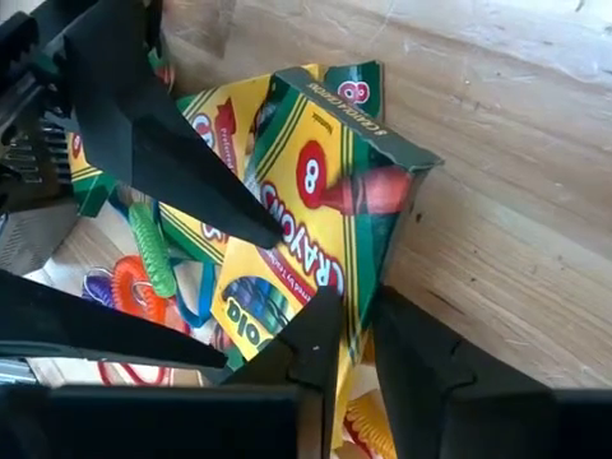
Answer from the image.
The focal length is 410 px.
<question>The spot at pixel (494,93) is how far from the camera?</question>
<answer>Approximately 104 mm.</answer>
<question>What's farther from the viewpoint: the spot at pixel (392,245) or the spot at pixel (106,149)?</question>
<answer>The spot at pixel (106,149).</answer>
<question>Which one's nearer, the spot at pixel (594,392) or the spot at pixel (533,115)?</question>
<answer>The spot at pixel (594,392).</answer>
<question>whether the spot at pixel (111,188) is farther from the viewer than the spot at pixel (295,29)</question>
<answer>Yes.</answer>
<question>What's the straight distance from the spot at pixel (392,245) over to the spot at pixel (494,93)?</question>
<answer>Approximately 47 mm.</answer>
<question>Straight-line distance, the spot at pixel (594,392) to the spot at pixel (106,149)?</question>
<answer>Approximately 128 mm.</answer>
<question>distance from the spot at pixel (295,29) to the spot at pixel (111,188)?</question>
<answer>Approximately 130 mm.</answer>
